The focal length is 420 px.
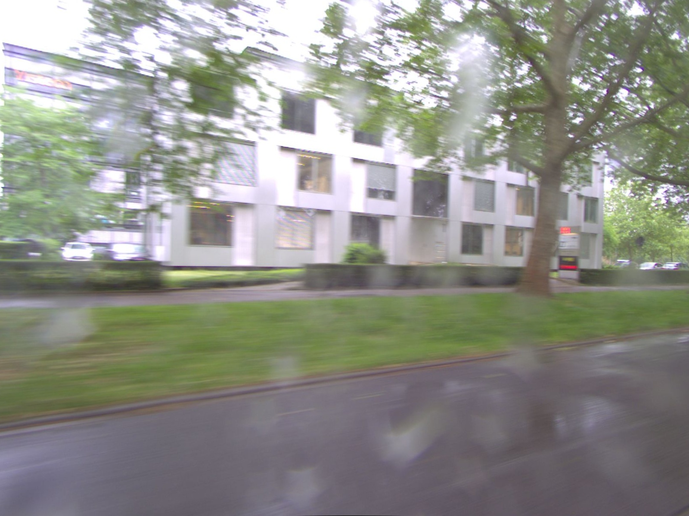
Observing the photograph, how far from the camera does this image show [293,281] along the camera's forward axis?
14743 millimetres

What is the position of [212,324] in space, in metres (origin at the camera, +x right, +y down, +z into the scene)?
(-2.28, 1.10, 7.39)

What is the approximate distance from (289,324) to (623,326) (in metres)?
7.47

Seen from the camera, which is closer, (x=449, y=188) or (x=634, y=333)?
(x=634, y=333)

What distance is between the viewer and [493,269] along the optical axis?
2029 centimetres

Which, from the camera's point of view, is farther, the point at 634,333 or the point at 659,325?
the point at 659,325

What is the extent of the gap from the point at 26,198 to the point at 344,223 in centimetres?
2332

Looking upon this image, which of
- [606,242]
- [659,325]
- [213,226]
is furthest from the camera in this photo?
[606,242]

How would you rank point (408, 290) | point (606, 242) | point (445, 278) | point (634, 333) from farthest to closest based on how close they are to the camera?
point (606, 242) > point (445, 278) > point (408, 290) > point (634, 333)

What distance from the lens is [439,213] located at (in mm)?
31662

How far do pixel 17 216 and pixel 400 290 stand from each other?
31.6m

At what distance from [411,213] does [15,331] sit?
2618 centimetres

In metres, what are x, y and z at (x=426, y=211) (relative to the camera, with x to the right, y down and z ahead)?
(5.96, -3.22, 30.72)

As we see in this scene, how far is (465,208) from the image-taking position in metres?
33.1

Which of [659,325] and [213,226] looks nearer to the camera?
[659,325]

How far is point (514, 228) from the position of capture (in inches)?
1544

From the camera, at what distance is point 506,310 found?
397 inches

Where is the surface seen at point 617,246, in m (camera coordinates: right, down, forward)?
(39.58, -1.62, 60.62)

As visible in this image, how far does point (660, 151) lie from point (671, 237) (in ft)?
149

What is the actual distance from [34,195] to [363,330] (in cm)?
3271

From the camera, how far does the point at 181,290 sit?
11.5m

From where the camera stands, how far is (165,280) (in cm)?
1279

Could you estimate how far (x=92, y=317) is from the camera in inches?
285
